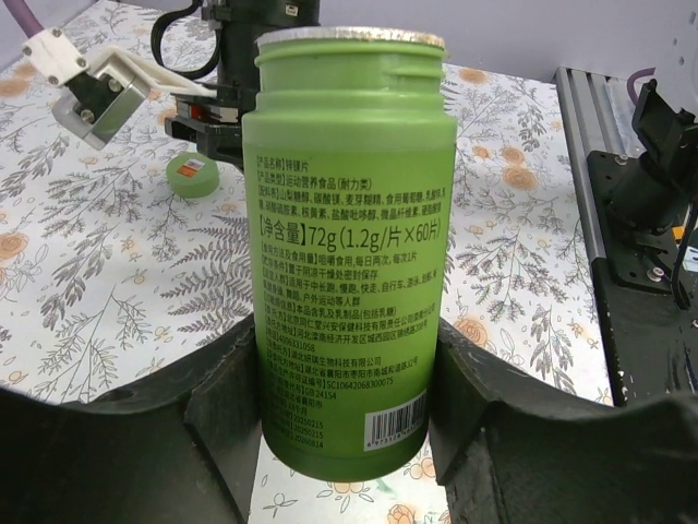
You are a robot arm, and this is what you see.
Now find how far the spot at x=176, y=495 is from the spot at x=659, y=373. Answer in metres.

0.402 metres

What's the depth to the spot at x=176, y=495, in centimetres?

6.9 centimetres

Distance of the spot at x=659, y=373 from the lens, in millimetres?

348 millimetres

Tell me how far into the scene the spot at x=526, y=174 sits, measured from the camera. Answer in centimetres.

49.0 centimetres

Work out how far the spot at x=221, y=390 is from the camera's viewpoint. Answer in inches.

3.5 inches

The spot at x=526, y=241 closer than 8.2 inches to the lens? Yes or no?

no

